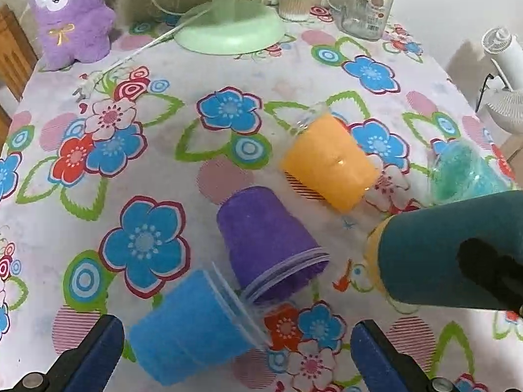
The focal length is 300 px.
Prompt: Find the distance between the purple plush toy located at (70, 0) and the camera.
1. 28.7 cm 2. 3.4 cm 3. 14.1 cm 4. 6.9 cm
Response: 1.

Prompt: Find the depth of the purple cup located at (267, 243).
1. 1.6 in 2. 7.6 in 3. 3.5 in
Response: 2.

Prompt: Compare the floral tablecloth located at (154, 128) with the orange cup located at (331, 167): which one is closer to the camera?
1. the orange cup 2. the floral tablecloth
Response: 1.

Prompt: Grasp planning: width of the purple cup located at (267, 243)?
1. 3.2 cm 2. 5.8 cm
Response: 2.

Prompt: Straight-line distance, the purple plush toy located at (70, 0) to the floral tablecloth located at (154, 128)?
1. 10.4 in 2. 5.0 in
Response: 1.

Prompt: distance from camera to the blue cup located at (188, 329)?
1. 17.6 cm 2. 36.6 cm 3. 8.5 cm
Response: 1.

